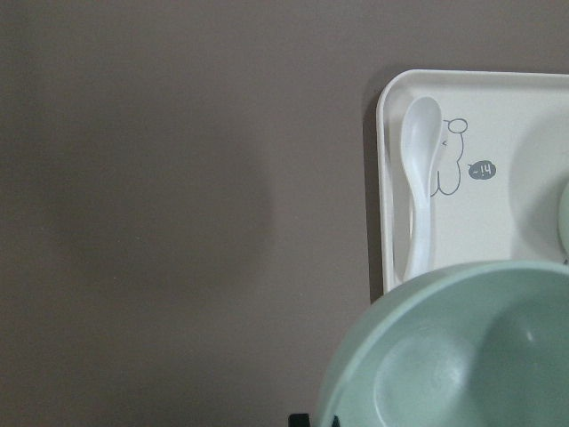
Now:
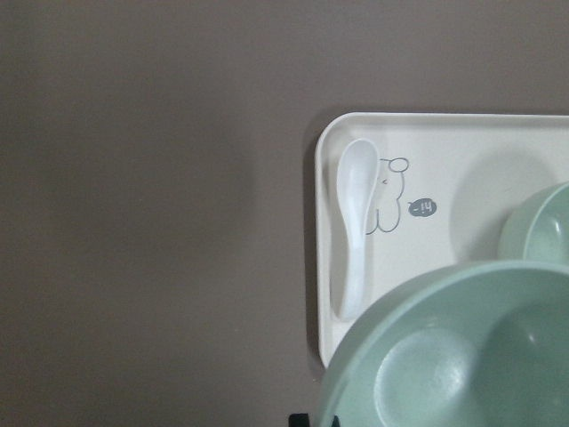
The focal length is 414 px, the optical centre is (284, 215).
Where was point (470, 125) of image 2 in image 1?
[528, 86]
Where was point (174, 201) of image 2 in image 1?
[237, 160]
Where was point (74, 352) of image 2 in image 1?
[138, 317]
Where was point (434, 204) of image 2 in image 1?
[493, 166]
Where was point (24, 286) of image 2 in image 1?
[87, 247]
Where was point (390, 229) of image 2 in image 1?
[451, 192]
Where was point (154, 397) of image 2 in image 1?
[218, 364]
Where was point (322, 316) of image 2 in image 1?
[386, 280]
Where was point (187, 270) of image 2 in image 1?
[250, 233]
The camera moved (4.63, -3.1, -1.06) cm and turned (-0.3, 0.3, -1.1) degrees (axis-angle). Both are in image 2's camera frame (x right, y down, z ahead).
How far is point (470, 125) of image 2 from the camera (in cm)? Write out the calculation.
Same point in image 1: (528, 86)
Lens distortion: small
With the camera's turn undone = (528, 86) rotated by (0.3, -0.3, 1.1) degrees = (528, 89)
Parallax in x = 528 − 470 = 58 px
Pixels from centre = 528 − 284 = 244 px
Depth = (focal length × move right − pixels from centre × move ahead) ÷ parallax = (414 × 4.63 − 244 × (-1.06)) ÷ 58 = (1916.82 − (-258.64)) ÷ 58 = 2175.46 ÷ 58 = 37.5 cm
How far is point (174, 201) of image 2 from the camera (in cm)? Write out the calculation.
Same point in image 1: (237, 160)
Lens distortion: small
With the camera's turn undone = (237, 160) rotated by (0.3, -0.3, 1.1) degrees = (236, 157)
Parallax in x = 236 − 174 = 62 px
Pixels from centre = 236 − 284 = -48 px
Depth = (focal length × move right − pixels from centre × move ahead) ÷ parallax = (414 × 4.63 − (-48) × (-1.06)) ÷ 62 = (1916.82 − 50.88) ÷ 62 = 1865.94 ÷ 62 = 30.1 cm
